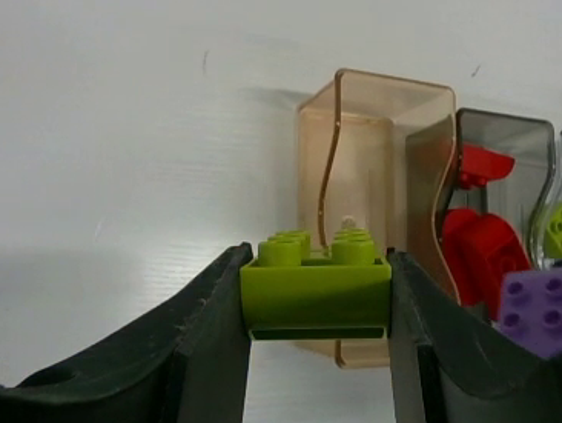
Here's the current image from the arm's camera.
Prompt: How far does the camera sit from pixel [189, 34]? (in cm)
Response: about 36.5 cm

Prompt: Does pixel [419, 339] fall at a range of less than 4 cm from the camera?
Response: no

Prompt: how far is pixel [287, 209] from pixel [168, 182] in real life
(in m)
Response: about 0.074 m

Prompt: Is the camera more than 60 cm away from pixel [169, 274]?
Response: no

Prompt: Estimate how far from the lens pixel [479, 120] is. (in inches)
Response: about 14.6 in

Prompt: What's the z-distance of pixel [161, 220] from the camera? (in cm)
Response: about 34.8 cm

